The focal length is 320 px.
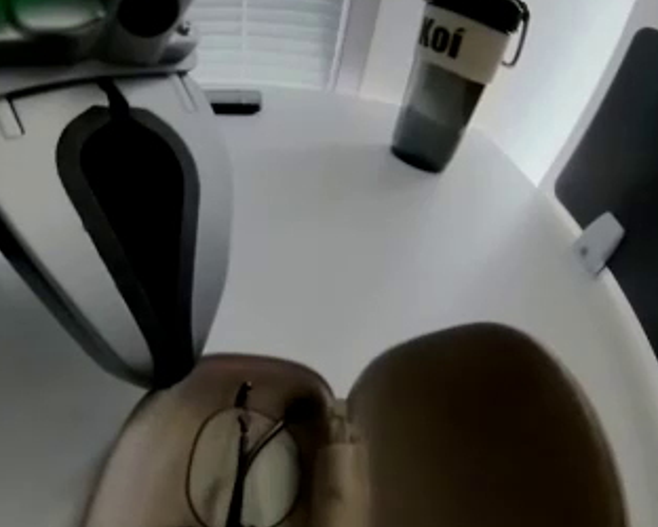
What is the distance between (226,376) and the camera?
12.0 centimetres

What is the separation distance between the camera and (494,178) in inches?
17.67

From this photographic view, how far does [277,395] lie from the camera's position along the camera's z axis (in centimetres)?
12.3

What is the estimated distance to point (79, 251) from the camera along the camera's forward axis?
74 millimetres

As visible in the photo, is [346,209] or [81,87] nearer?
[81,87]

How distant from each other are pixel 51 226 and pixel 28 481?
0.13 meters

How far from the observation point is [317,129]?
42.2 cm

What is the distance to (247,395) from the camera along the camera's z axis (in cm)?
12.0

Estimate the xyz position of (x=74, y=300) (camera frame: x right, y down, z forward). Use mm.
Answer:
(-69, 6, 70)

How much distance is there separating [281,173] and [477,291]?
0.651 ft

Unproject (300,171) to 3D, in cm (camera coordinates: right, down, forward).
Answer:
(-2.5, -9.0, 32.7)

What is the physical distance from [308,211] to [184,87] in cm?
16.9

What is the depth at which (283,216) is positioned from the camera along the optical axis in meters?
0.27

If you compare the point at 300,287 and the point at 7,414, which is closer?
the point at 7,414

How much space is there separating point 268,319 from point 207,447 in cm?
9.1

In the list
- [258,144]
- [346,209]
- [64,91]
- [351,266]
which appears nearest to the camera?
[64,91]

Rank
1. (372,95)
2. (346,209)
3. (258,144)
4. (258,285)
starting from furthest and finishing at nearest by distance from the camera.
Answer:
(372,95) → (258,144) → (346,209) → (258,285)

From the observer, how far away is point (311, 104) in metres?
0.50

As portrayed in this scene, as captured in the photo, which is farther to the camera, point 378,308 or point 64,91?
point 378,308

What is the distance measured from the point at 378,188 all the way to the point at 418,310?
151mm

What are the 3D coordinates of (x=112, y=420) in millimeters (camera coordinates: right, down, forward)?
(-102, 72, 116)

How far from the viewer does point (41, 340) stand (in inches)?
5.27

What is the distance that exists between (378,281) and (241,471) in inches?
6.36
